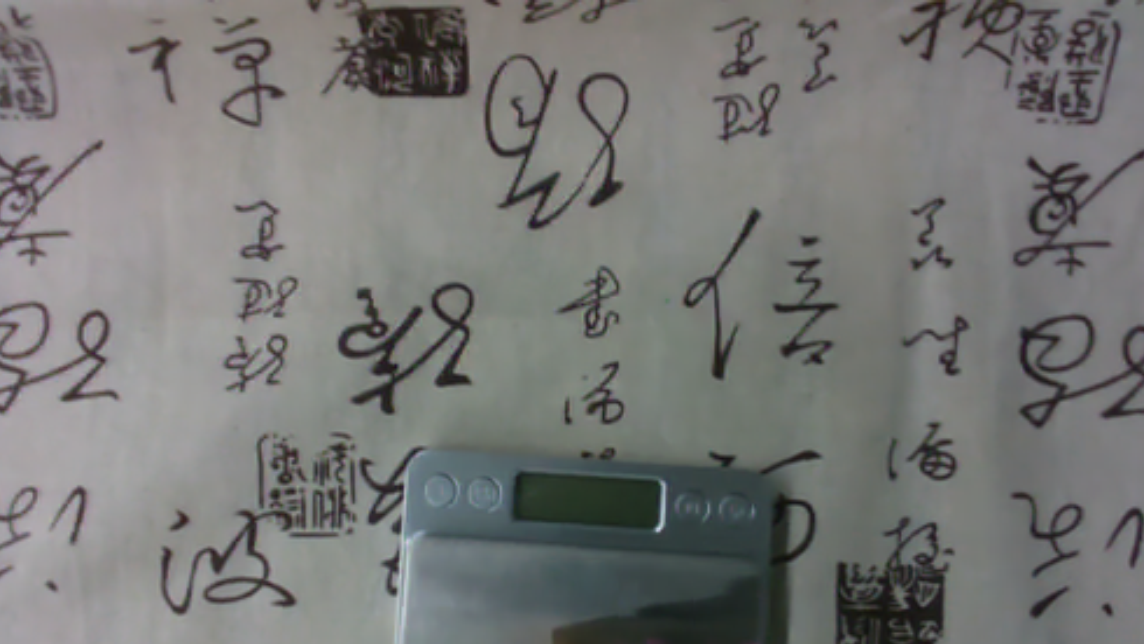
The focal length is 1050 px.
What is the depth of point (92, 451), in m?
0.307
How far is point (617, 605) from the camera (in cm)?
29.2
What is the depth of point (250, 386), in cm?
30.6
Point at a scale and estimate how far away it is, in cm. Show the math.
Location: (594, 561)
Edge pixels: (401, 576), (770, 600)
Span in the image = √((770 - 401)² + (600 - 576)²) = 370 px
Physical span ≈ 10.3 cm
Distance from the camera = focal length × physical span / span in the image = 1050 × 10.3 / 370 = 29.2 cm
